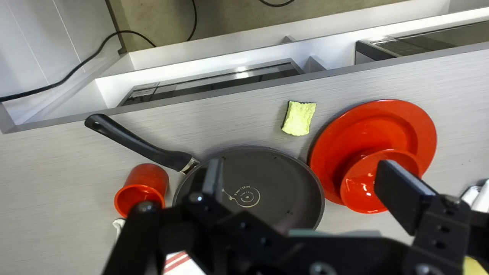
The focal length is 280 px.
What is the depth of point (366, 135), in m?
0.554
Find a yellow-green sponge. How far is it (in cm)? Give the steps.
Location: (299, 118)
Edge pixels: (293, 135), (302, 102)
Apparent size = √((302 − 293)² + (135 − 102)²) = 34 px
True size ≈ 6.7 cm
Distance = focal length × true size / apparent size = 280 × 6.7 / 34 = 55.2 cm
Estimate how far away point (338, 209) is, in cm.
66.8
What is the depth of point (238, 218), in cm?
9.6
